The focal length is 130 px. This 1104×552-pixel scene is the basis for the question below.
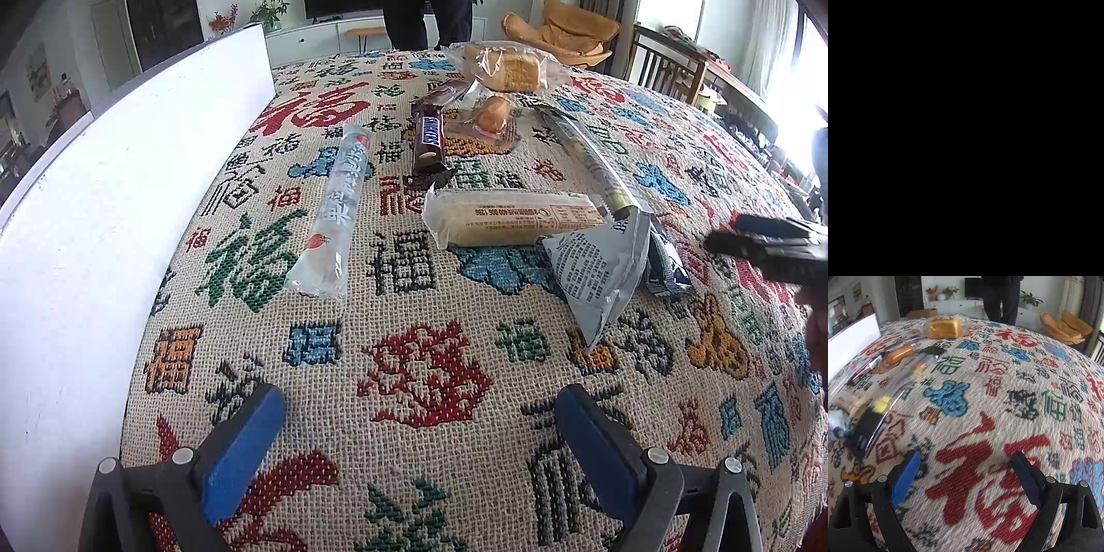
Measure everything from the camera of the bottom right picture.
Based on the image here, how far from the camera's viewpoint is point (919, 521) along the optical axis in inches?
3.08

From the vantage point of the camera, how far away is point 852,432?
0.373 ft

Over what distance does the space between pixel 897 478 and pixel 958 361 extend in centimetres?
19.2

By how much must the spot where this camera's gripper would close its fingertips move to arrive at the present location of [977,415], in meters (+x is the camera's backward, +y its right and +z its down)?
(-0.014, 0.013, -0.037)

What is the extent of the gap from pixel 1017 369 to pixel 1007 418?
0.11 metres

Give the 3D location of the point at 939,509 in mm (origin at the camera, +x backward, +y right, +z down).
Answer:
(-87, -22, 80)

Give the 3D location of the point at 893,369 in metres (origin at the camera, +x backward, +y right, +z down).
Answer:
(-0.198, -0.128, -0.079)

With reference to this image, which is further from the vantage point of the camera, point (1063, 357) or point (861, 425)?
point (1063, 357)

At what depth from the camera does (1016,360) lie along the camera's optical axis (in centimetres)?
21.2

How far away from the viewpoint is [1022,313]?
172.4cm

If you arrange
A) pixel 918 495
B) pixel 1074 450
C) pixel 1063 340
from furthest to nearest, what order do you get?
pixel 1063 340 → pixel 1074 450 → pixel 918 495

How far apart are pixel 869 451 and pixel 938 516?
99 mm

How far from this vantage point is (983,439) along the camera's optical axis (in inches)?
4.97

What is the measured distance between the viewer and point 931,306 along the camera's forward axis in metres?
2.08

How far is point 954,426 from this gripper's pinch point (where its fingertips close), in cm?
2.9

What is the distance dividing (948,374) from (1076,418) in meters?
0.20

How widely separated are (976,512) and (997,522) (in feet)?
0.07

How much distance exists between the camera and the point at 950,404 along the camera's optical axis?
15.2 cm

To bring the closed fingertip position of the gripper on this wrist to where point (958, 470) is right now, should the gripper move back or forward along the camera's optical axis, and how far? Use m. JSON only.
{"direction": "back", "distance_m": 0.020}

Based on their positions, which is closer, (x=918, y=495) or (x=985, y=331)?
(x=918, y=495)

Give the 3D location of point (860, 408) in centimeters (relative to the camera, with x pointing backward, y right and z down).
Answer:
(-14.9, -15.7, -1.0)

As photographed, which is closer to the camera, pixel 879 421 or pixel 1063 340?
pixel 879 421

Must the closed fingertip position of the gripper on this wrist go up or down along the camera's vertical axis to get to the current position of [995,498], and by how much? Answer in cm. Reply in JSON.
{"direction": "down", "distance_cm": 3.3}

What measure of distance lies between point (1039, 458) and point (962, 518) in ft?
0.31

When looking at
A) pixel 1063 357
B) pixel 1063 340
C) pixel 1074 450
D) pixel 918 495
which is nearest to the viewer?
pixel 918 495

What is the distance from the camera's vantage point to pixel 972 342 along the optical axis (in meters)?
0.25

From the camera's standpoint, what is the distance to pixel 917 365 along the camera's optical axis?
0.18 metres
